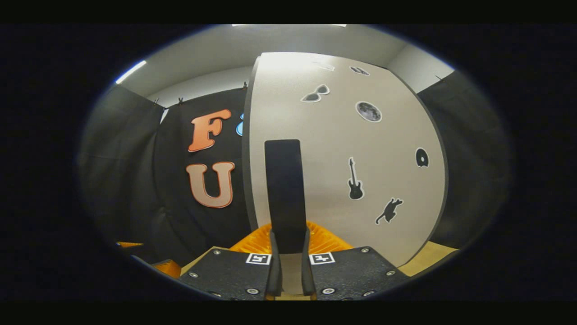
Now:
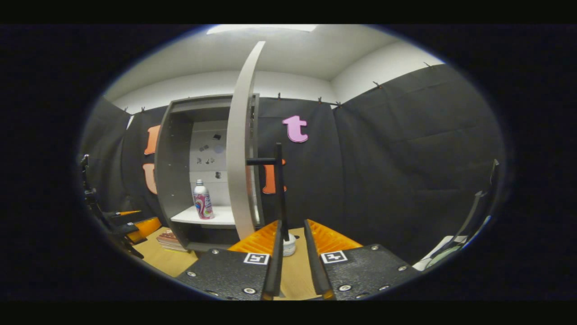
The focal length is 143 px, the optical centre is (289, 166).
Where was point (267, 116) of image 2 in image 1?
hidden
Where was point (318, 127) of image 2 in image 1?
hidden
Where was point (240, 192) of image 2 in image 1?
moved
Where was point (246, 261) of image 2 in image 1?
on the gripper
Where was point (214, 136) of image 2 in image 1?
hidden
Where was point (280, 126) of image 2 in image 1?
hidden
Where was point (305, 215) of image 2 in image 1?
hidden
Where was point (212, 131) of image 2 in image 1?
hidden
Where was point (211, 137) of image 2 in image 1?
hidden
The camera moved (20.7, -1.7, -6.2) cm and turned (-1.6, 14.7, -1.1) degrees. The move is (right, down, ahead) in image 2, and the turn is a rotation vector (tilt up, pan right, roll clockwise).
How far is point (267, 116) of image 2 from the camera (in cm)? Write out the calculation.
Same point in image 1: hidden, so can't triangulate
Depth by eye ~ 106.8 cm
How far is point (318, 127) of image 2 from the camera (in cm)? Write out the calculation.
Same point in image 1: hidden, so can't triangulate
Depth by eye ~ 119.3 cm
